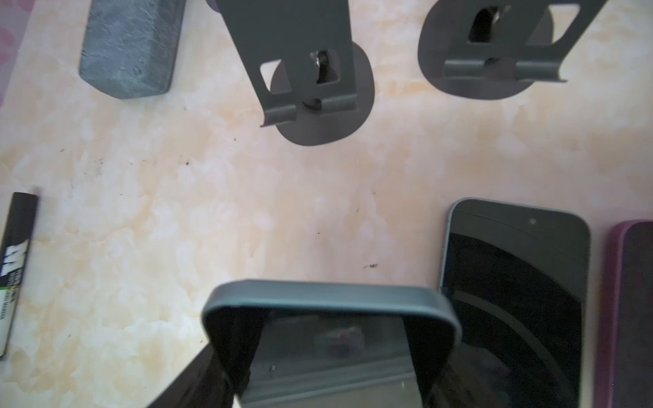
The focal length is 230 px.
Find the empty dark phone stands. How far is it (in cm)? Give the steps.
Position in the image: (300, 42)
Edges: (250, 79), (355, 43)
Size in the image = √((355 - 250)² + (79 - 43)²) = 111 px
Physical size ≈ 5.7 cm
Depth = focal length · physical size / size in the image = 230 · 5.7 / 111 = 11.8 cm
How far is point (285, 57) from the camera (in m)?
0.11
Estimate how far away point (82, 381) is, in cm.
18.6
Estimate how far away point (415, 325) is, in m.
0.06
